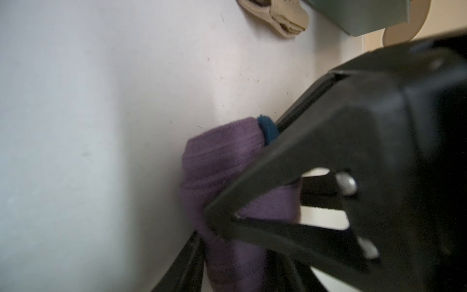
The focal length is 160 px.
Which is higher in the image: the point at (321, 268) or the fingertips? The fingertips
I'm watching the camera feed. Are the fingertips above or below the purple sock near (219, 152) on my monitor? Below
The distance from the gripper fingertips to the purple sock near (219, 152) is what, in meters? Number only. 0.053
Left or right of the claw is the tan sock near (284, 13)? right
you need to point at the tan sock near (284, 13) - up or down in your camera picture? up
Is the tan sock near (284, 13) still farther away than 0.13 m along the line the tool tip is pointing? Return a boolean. False
